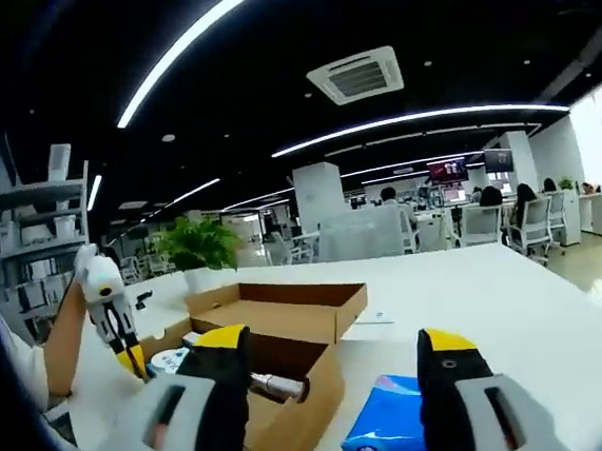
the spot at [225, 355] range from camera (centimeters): 8.0
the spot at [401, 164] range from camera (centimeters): 437.4
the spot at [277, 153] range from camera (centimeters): 410.5
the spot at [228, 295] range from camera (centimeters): 46.0
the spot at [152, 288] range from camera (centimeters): 114.4
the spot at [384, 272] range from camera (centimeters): 72.9
